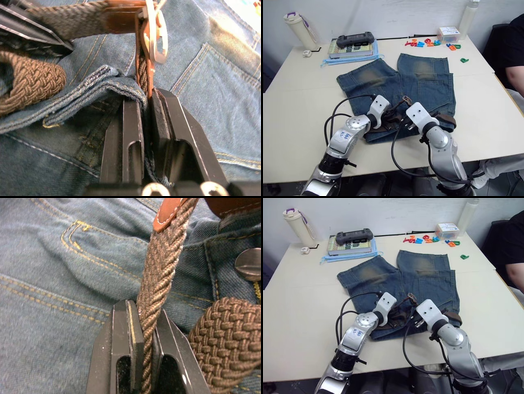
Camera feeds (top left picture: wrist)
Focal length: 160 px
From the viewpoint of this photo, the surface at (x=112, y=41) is 0.15 metres away.
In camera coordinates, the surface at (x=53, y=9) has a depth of 0.10 metres.
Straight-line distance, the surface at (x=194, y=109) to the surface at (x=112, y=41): 0.09 metres.
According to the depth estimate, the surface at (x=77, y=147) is 0.10 metres from the camera.
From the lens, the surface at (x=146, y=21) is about 0.08 metres away.
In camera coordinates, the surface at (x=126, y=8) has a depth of 0.08 metres.
